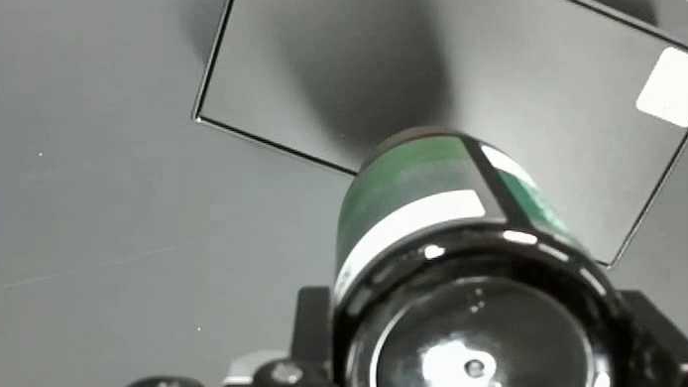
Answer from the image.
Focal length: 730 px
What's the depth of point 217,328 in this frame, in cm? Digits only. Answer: 42.7
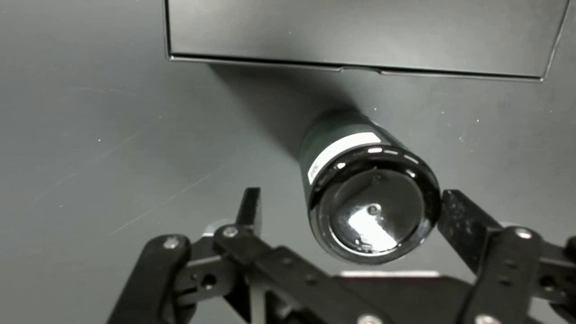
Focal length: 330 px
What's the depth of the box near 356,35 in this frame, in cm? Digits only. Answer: 16.7
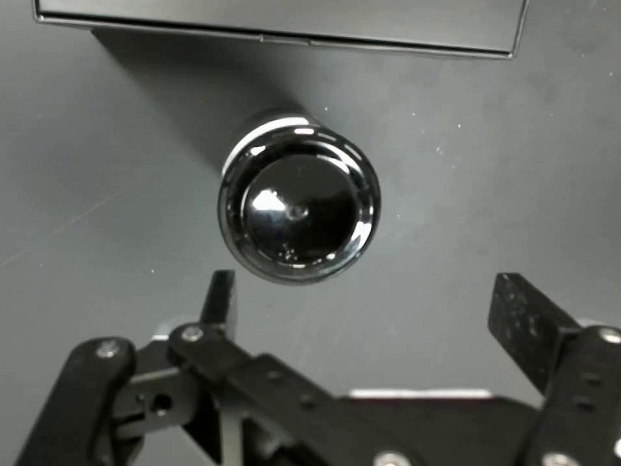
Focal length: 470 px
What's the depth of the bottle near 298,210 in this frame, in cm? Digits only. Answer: 17.7
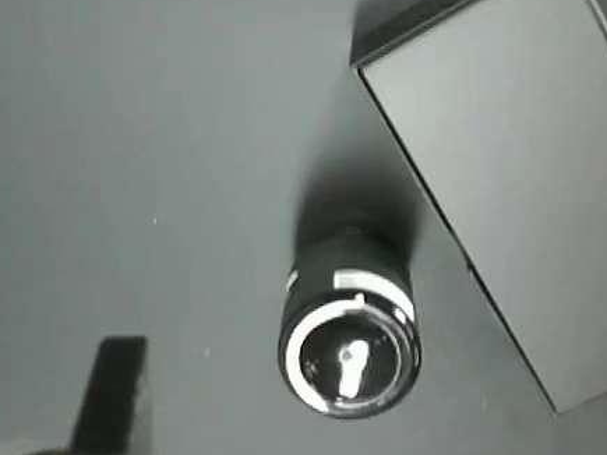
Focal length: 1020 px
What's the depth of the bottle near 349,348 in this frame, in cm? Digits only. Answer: 44.9
